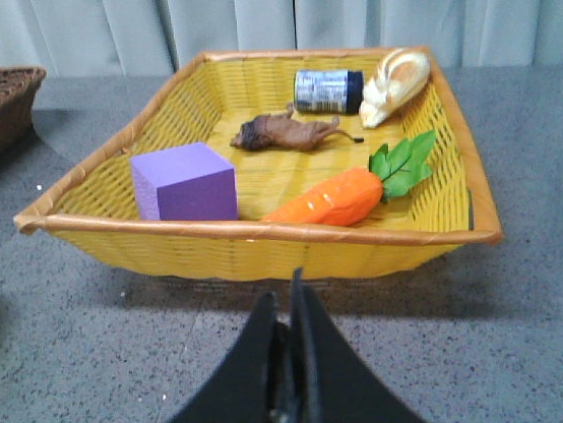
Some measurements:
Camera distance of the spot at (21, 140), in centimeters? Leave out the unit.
61.2
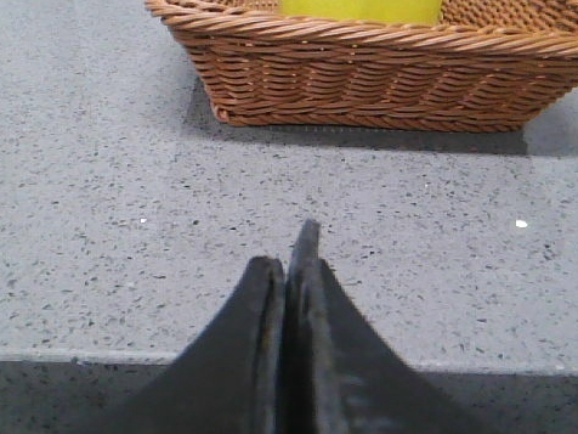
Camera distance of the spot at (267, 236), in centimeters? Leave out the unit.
24.0
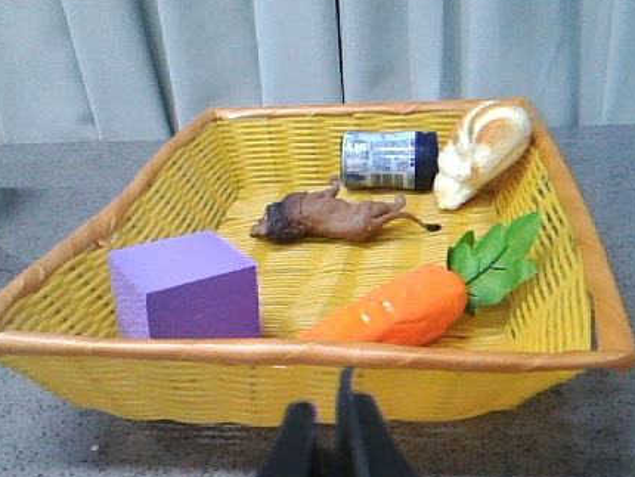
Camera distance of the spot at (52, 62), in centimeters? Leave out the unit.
79.4
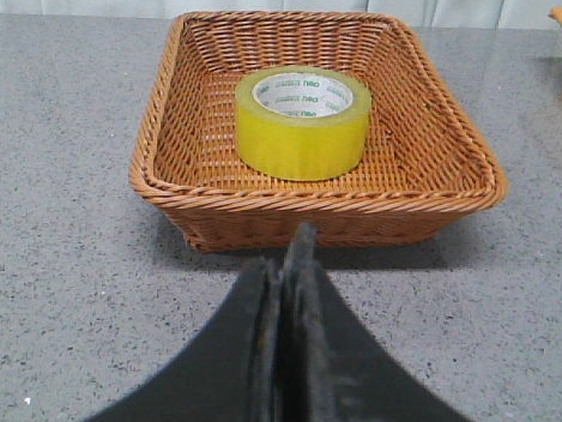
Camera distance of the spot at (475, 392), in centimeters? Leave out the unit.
32.9
